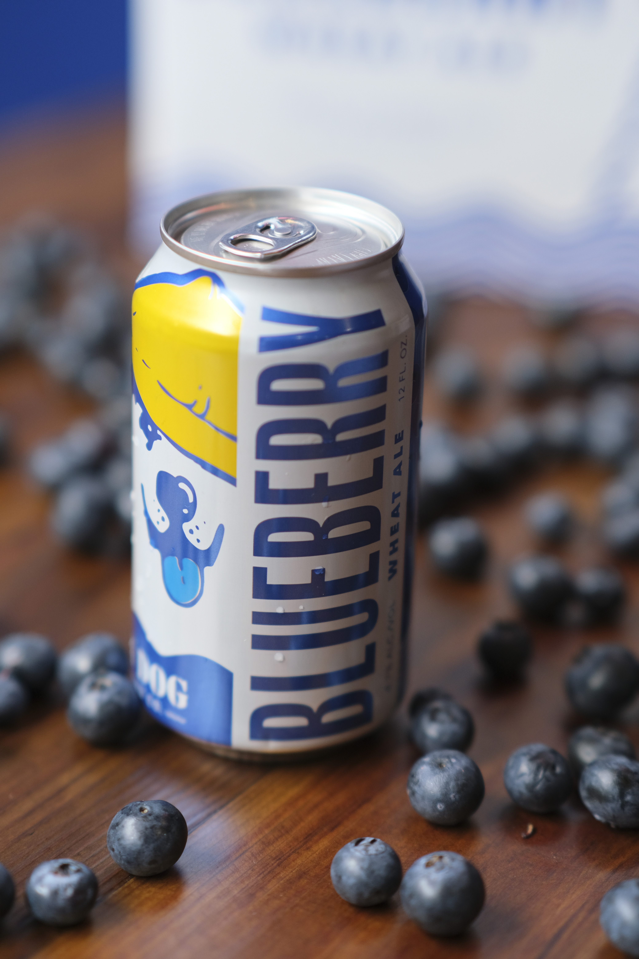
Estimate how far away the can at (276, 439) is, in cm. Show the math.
Edges: (269, 187), (269, 758)
Actual size ≈ 13.2 cm
Size in pixels = 758 − 187 = 571 px
Focal length ≈ 2230 px
Distance = focal length × actual size ÷ size in pixels = 2230 × 13.2 ÷ 571 = 51.6 cm
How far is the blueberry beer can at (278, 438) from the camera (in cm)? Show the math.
Edges: (278, 187), (278, 756)
Actual size ≈ 13.2 cm
Size in pixels = 756 − 187 = 569 px
Distance = focal length × actual size ÷ size in pixels = 2230 × 13.2 ÷ 569 = 51.7 cm
